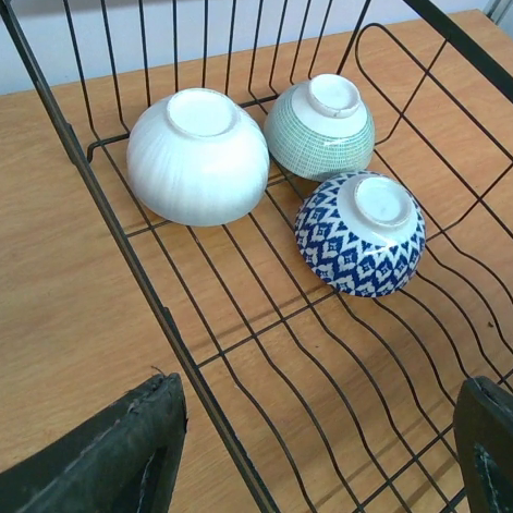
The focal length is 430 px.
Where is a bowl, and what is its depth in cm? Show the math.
Location: (197, 156)
Opposite edges: (126, 157), (268, 157)
Span in pixels = 268 - 126 = 142 px
Real span ~ 11.0 cm
Depth = focal length * real span / span in pixels = 430 * 11.0 / 142 = 33.3 cm
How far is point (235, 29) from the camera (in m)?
0.482
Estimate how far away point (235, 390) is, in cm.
31.1
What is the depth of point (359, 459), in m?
0.308
